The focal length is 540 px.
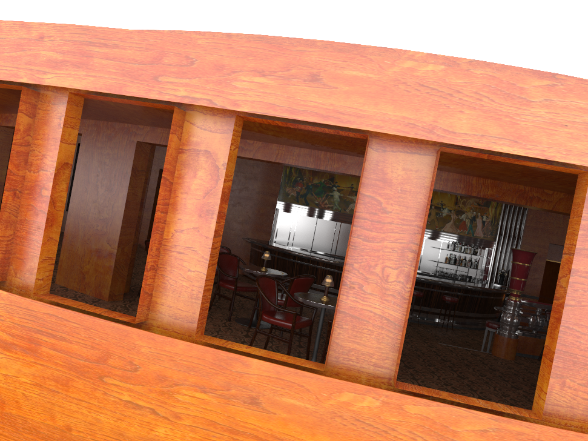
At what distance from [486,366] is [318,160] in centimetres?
366

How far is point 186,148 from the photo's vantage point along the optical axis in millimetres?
3615

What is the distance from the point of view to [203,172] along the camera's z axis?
358 centimetres

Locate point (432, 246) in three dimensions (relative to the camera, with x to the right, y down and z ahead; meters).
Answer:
(3.96, 0.76, 15.43)

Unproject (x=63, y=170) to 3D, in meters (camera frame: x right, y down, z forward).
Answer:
(-1.64, -0.35, 3.80)

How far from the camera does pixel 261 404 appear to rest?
10.6 feet

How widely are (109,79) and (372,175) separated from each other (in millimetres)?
1841

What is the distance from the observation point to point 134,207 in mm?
6884

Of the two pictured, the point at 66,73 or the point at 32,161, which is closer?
the point at 66,73

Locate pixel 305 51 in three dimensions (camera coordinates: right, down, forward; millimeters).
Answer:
(69, -1017, 3234)

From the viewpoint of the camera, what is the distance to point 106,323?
3481 mm

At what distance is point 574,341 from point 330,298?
2.68 metres

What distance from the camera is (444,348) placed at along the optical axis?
308 inches

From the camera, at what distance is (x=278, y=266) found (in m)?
13.5

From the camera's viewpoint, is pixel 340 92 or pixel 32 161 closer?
pixel 340 92

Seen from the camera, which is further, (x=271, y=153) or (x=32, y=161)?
(x=271, y=153)

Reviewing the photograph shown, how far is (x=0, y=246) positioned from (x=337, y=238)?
12.0m

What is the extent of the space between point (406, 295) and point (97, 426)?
2161mm

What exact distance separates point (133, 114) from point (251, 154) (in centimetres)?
135

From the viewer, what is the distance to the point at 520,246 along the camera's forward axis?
14.9 m

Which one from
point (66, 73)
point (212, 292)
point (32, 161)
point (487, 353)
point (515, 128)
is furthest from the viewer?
point (212, 292)

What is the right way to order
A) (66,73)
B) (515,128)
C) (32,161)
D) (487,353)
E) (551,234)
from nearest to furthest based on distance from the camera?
(515,128), (66,73), (32,161), (487,353), (551,234)

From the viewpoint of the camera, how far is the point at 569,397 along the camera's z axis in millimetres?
3213
